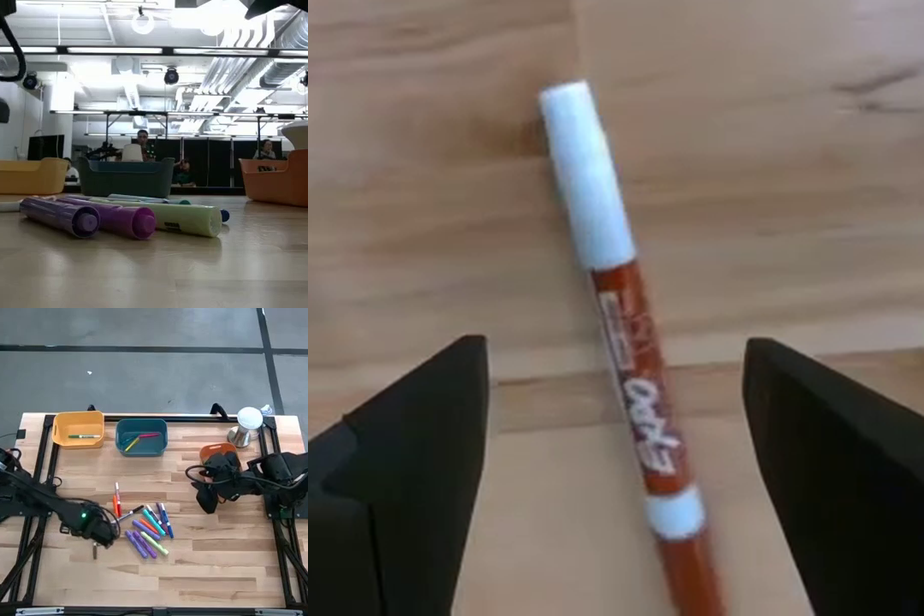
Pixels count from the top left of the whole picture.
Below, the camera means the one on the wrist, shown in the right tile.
Operator: the white cap seen at 589,182 how wide
(in centimeters)
Robot: 1.0 centimetres
Operator: I need the length of the white cap seen at 589,182. (in centimeters)
Robot: 3.3 centimetres
Operator: I want to know how far the white cap seen at 589,182 is from the camera. (in centimeters)
Robot: 11.4 centimetres
